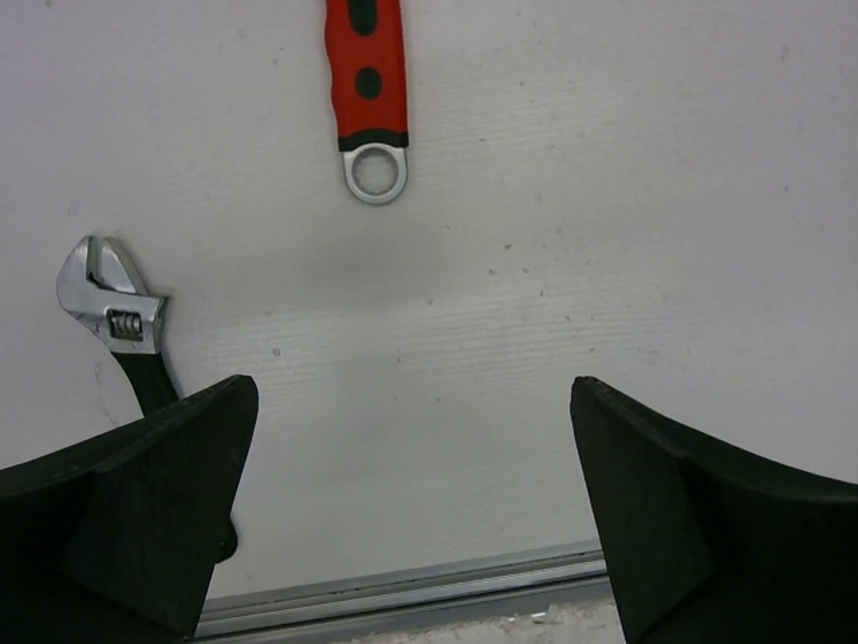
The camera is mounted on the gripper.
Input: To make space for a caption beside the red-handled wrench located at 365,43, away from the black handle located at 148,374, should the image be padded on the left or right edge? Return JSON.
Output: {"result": "right"}
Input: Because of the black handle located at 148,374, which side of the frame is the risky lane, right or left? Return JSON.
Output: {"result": "left"}
